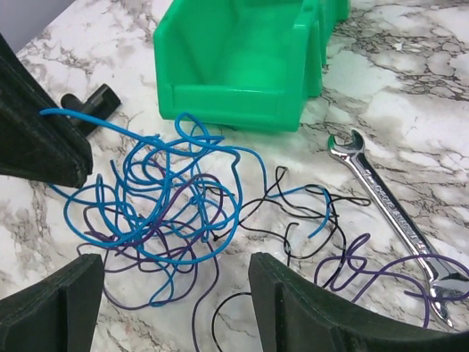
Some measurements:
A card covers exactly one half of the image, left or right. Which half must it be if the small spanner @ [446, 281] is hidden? right
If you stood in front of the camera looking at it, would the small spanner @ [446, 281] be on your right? no
